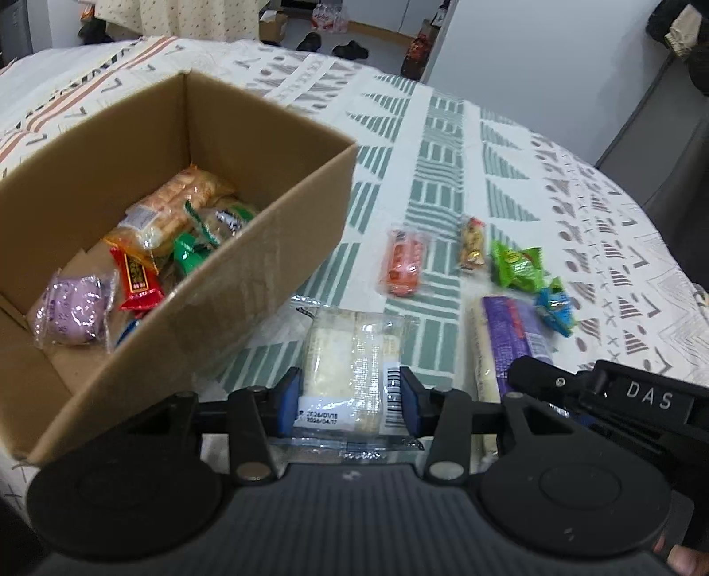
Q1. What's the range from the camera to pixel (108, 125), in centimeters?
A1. 14.2

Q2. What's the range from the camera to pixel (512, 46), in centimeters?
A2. 91.4

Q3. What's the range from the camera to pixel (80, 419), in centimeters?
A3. 7.2

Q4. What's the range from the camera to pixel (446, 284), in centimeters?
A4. 24.0

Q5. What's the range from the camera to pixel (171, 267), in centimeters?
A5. 18.3

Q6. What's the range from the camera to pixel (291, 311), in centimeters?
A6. 20.0

